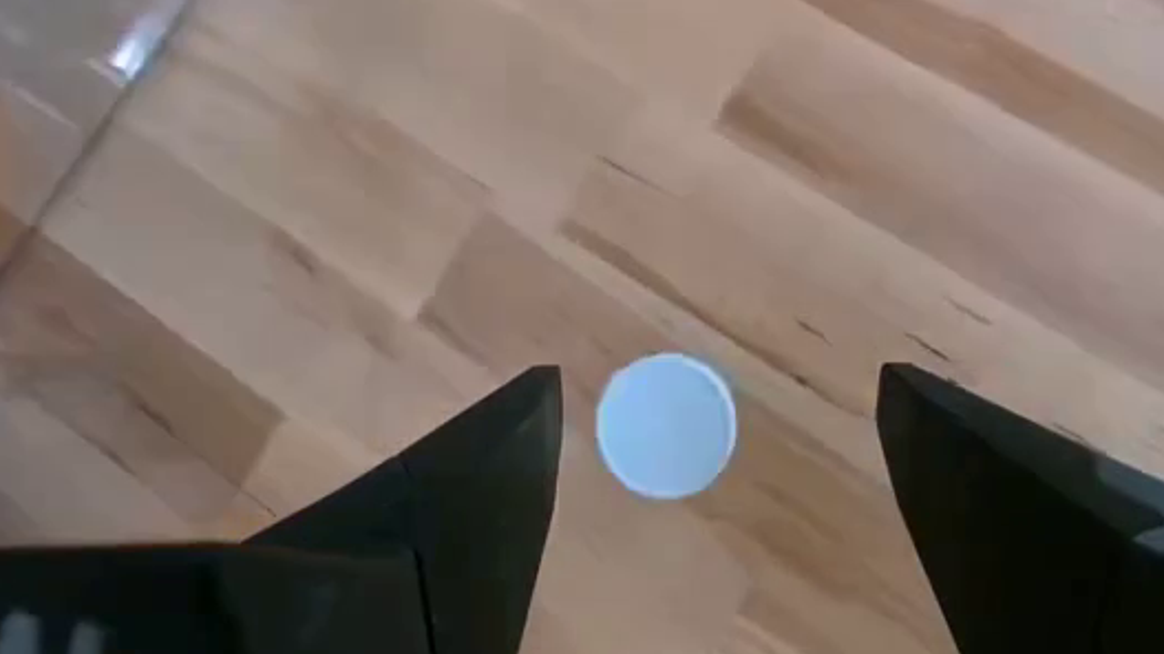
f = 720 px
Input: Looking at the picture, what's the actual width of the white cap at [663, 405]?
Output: About 1.0 in.
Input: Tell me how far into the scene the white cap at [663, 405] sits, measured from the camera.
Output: Approximately 5.1 in.
